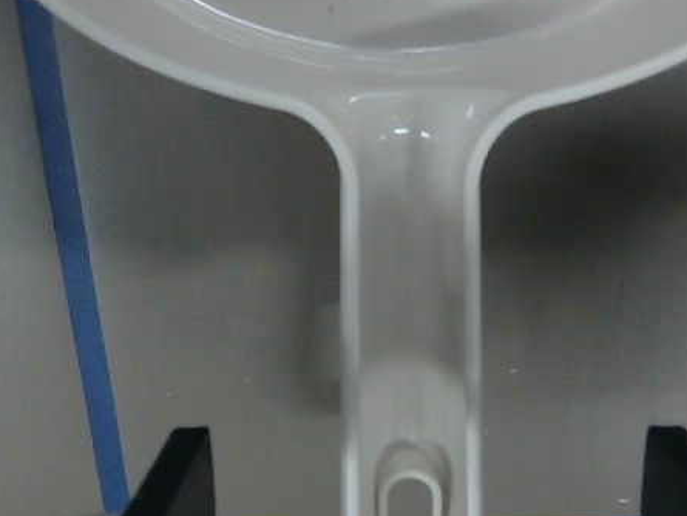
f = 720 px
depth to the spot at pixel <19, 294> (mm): 240
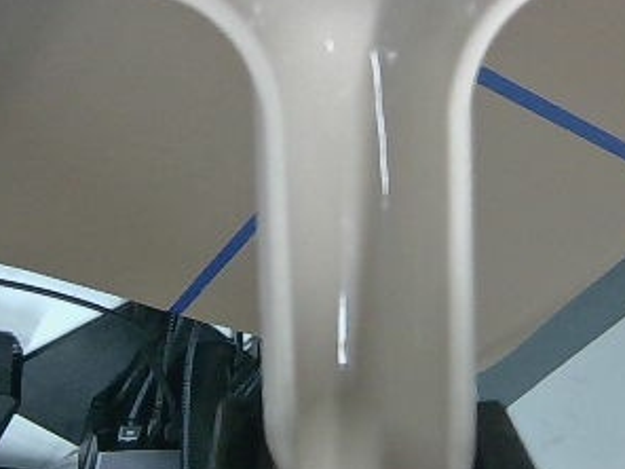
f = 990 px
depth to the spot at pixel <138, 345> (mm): 739
